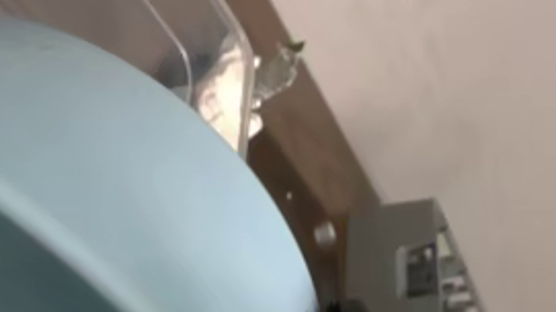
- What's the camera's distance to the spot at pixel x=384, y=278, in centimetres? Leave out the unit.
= 70.2
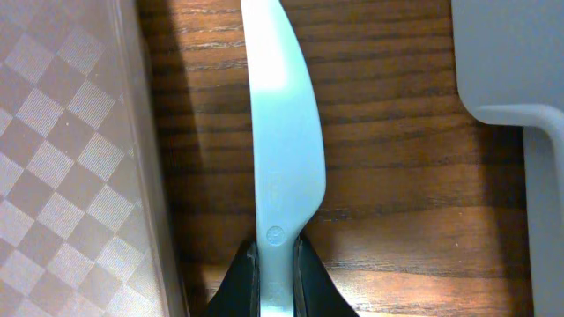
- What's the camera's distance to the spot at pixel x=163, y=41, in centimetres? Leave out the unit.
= 9.5
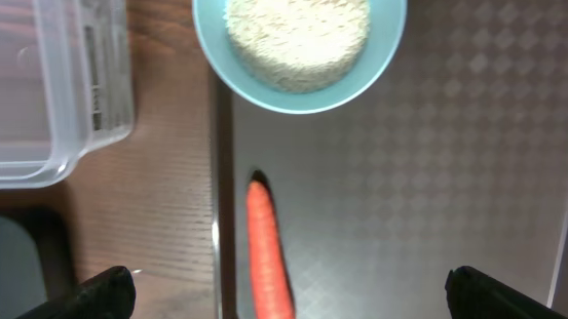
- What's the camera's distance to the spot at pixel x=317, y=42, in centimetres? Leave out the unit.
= 22.7
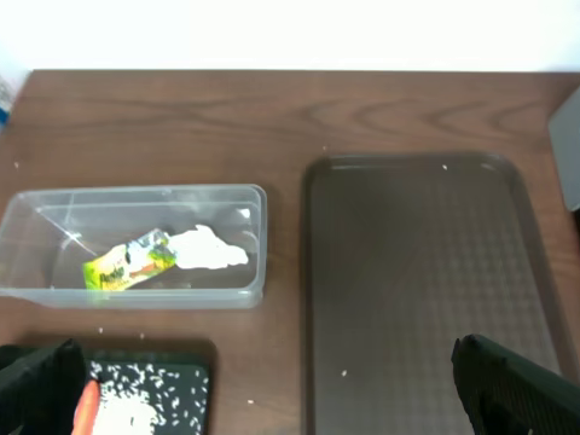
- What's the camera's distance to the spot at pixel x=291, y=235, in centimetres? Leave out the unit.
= 53.5
